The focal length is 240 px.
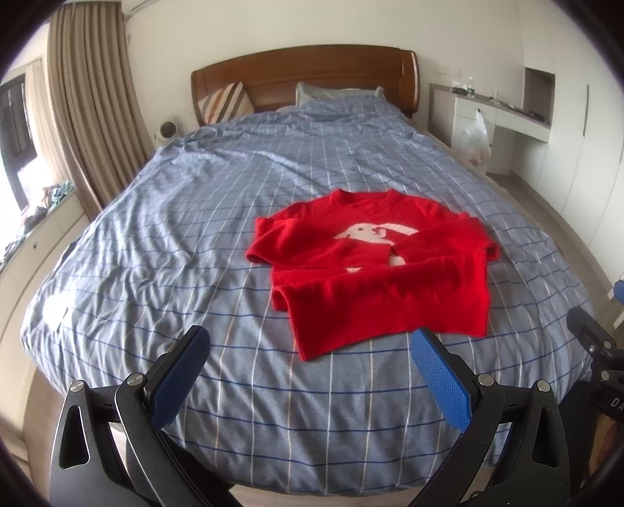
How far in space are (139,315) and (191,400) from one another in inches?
7.56

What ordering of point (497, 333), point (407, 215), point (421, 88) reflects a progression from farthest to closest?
point (421, 88) → point (407, 215) → point (497, 333)

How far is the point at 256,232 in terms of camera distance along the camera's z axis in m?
0.472

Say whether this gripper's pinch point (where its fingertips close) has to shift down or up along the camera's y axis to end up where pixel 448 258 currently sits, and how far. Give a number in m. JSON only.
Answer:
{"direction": "up", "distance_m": 0.035}

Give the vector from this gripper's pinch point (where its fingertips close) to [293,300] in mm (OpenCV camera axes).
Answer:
(-18, 19, 171)

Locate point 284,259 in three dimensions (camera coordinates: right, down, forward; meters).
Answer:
(-0.039, 0.002, 0.395)

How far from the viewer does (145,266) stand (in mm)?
432

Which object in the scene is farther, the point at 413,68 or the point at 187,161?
the point at 413,68

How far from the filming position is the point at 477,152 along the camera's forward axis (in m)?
1.337

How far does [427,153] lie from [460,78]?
61.91 inches

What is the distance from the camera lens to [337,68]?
134.8cm

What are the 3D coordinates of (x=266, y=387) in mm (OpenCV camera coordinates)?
(-51, 157, 259)

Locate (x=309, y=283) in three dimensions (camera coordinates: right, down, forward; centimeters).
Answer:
(0.1, 3.4, 33.0)

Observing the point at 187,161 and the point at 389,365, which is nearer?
the point at 389,365

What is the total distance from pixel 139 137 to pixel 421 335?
2625 mm

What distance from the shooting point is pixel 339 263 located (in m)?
0.380

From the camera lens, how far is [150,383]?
0.063m

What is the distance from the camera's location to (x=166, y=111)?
163.2 centimetres

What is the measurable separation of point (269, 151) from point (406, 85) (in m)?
1.374

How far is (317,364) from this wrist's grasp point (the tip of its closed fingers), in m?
0.170

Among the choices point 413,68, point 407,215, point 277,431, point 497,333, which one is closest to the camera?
point 277,431

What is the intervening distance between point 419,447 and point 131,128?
2.687m

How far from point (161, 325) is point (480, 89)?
104.73 inches

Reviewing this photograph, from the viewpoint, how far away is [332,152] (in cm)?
82.2

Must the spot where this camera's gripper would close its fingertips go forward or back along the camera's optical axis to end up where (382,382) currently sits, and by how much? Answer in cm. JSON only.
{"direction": "forward", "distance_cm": 11.8}

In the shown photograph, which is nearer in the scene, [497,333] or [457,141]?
[497,333]

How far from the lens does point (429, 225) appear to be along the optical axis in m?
0.450
